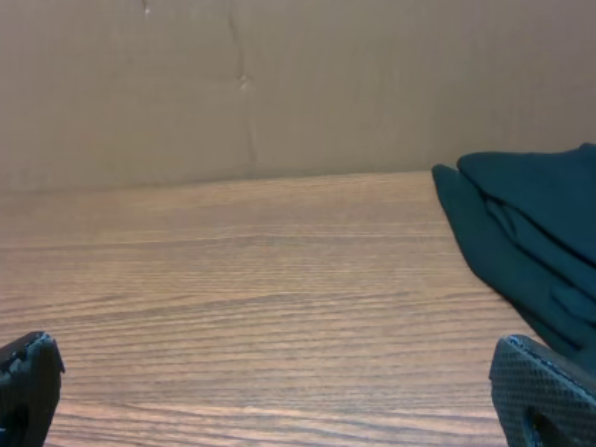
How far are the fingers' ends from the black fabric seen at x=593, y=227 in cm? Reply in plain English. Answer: From the end effector fingertips to the black fabric seen at x=593, y=227 it is 42.9 cm.
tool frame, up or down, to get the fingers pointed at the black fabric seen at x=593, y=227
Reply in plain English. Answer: In the tool frame, the vertical direction toward the black fabric seen at x=593, y=227 is down.
